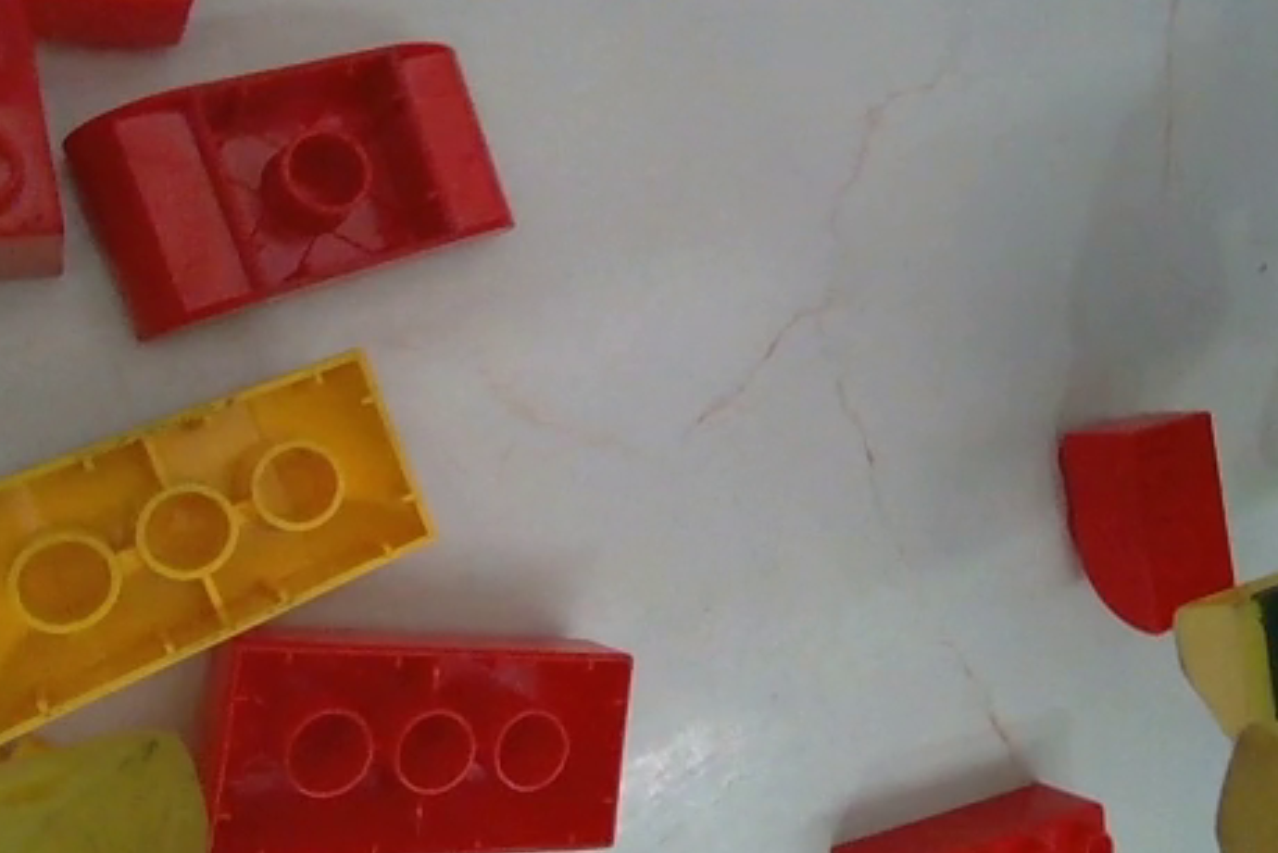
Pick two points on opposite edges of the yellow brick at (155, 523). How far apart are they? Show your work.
Actual span ≈ 3.1 cm
Edge pixels: (121, 437), (204, 645)
Span in pixels = √((204 − 121)² + (645 − 437)²) = 224 px
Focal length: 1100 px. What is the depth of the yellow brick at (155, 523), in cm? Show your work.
Depth = focal length × actual span / span in pixels = 1100 × 3.1 / 224 = 15.2 cm
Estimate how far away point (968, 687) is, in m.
0.25
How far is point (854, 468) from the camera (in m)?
0.24
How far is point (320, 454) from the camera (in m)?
0.16
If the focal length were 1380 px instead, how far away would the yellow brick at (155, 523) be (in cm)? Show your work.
Depth = focal length × actual span / span in pixels = 1380 × 3.1 / 224 = 19.1 cm
